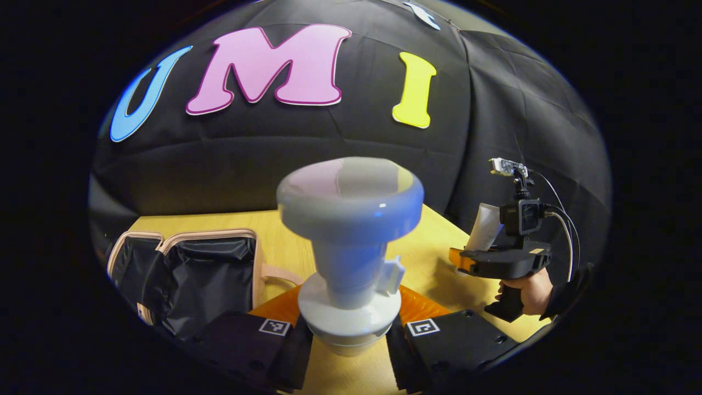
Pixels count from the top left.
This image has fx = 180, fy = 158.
Estimate the distance from the camera to the white tube at (x=483, y=228). Reply in plain English. The camera is 225 mm from the white tube at (x=483, y=228).
What's the camera's distance to the white pump bottle at (x=350, y=241)? Reply in plain English. It's roughly 45 mm from the lens.
Estimate the distance from the camera to the surface at (x=224, y=253). Reply in plain English. Approximately 256 mm.
What is the distance between the camera and the surface at (x=345, y=285)? Reply in plain English. 61 mm or so.
Estimate depth: the surface at (x=362, y=299). Reply in plain English. 68 mm.
Is the surface at (x=457, y=94) at a shallower depth than the surface at (x=222, y=237)? no
How much distance lies between the white pump bottle at (x=350, y=241) and the white tube at (x=483, y=228), point to point? Reply in plain English. roughly 286 mm
